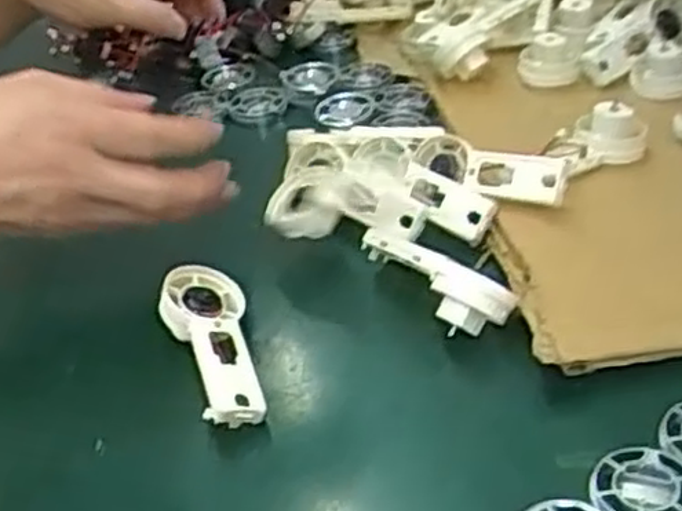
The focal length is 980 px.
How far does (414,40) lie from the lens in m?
0.645

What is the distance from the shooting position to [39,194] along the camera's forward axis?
462 mm

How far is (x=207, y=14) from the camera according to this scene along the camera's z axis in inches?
26.34

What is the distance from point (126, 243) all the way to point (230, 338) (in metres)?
0.113

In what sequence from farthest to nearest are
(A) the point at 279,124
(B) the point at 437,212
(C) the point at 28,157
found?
(A) the point at 279,124 → (B) the point at 437,212 → (C) the point at 28,157

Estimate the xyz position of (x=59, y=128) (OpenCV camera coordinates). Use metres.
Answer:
(-0.131, -0.059, 0.453)

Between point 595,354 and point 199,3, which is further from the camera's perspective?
point 199,3

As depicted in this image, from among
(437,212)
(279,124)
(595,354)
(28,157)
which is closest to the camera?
(595,354)

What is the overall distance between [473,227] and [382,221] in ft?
0.152

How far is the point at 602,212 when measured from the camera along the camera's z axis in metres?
0.480

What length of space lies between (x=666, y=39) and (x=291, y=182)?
253 mm

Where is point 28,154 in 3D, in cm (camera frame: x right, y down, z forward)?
(-14.6, -4.7, 45.2)

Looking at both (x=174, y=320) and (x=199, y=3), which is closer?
(x=174, y=320)

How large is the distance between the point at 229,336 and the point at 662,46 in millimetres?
318

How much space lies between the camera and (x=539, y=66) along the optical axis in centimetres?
60.0

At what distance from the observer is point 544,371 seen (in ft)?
1.400

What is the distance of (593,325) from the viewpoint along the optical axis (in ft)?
1.361

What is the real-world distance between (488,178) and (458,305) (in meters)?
0.099

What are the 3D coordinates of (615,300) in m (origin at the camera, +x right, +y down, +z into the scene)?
(0.118, 0.020, 0.424)

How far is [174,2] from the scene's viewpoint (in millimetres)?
660

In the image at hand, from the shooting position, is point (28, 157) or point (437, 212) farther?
point (437, 212)

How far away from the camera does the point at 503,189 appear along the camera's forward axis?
1.640 ft

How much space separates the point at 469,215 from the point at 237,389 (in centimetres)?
15.6
